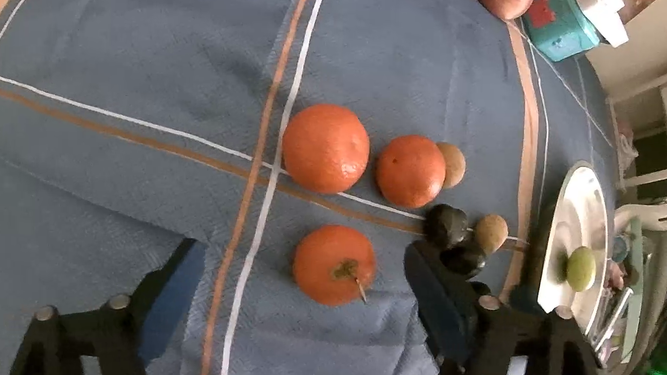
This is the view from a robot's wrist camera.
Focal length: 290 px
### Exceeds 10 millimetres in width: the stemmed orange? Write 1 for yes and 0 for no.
1

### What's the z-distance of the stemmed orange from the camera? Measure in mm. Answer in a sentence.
From the viewpoint of this photo, the stemmed orange is 105 millimetres away.

